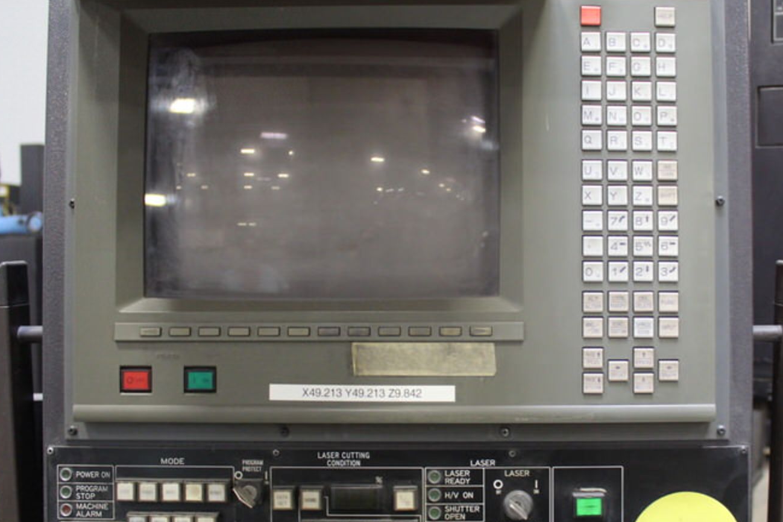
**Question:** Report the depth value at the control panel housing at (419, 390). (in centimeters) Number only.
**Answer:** 76.6

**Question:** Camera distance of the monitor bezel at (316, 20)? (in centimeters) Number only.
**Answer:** 76.9

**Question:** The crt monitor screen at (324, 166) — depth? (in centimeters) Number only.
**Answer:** 78.4

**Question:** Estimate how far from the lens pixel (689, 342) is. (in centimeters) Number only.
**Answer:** 76.3

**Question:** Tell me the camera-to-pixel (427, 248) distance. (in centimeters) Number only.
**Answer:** 78.7

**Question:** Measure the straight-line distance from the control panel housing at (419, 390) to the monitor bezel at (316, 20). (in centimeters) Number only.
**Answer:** 28.4

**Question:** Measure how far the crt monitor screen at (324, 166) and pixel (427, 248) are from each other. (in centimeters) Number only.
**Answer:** 9.9

